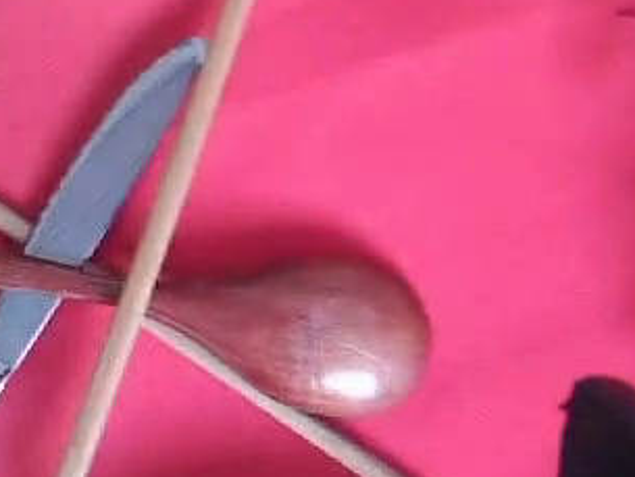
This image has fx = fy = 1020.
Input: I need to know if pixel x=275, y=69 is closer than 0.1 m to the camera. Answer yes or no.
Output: No.
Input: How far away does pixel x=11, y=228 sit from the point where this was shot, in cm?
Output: 25.9
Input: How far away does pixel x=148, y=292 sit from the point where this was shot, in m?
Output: 0.252
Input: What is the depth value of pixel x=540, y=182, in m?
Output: 0.262
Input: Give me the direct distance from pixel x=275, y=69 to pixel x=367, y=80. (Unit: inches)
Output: 0.9
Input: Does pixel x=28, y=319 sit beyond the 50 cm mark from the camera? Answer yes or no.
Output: No.
